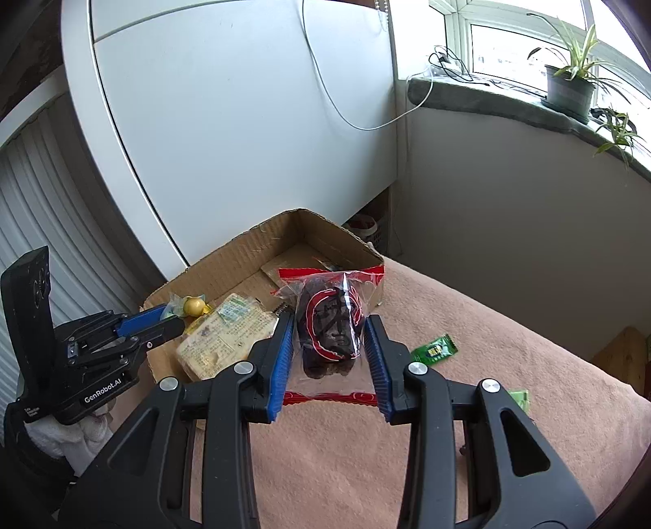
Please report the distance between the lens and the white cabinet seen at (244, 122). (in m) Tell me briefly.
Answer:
The estimated depth of the white cabinet seen at (244, 122) from the camera is 0.316m.
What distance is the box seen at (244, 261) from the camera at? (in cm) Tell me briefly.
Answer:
The estimated depth of the box seen at (244, 261) from the camera is 32.7cm.
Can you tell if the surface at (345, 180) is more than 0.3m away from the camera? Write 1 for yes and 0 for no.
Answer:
1
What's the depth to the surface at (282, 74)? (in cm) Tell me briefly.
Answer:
From the lens, the surface at (282, 74) is about 31.5cm away.
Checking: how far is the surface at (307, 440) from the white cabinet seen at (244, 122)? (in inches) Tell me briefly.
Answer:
The distance of the surface at (307, 440) from the white cabinet seen at (244, 122) is about 15.8in.
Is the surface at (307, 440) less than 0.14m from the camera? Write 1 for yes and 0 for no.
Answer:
0
